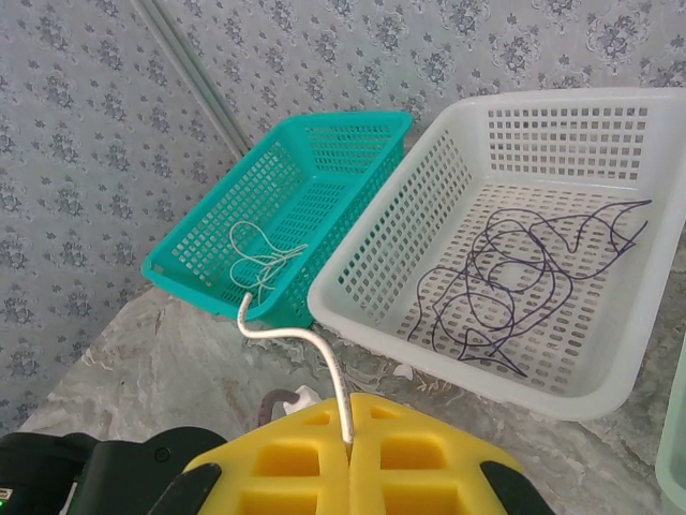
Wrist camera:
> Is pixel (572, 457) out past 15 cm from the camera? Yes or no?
yes
